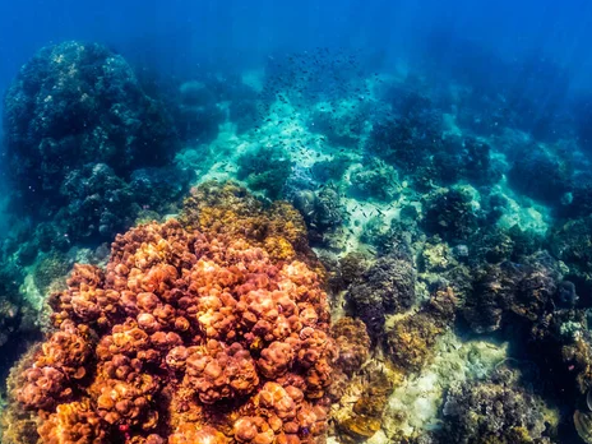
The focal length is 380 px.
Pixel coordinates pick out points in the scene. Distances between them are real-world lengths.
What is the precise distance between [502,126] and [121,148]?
94.9 ft

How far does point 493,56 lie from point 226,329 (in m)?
58.7

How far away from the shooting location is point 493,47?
61166mm

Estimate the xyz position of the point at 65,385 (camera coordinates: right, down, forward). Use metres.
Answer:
(-3.71, 2.66, 6.33)

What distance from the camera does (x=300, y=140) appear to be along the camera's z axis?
2430cm

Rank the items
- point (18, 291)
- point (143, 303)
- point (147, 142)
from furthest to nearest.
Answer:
point (147, 142) → point (18, 291) → point (143, 303)

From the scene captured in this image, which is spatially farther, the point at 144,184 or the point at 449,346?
the point at 144,184

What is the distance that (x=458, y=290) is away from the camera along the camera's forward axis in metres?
12.0

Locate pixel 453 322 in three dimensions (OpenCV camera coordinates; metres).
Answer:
(4.91, 3.11, 11.63)

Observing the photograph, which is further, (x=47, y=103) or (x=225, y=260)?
(x=47, y=103)

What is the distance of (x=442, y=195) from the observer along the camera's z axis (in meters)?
15.9

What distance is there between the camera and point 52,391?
607cm

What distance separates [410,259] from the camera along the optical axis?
42.7 feet

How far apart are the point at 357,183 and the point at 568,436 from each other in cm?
1238

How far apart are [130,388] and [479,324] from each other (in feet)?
31.8

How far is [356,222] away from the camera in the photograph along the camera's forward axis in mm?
15699

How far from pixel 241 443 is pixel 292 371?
1.37m

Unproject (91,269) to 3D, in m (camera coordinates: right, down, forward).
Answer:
(-4.57, 1.08, 8.81)

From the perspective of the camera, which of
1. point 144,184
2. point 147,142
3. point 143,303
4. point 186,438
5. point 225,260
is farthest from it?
point 147,142

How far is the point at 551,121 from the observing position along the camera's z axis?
3457 cm

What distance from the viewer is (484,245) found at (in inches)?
556

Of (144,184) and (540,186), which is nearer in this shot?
(144,184)

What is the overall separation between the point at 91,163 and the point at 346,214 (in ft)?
40.4
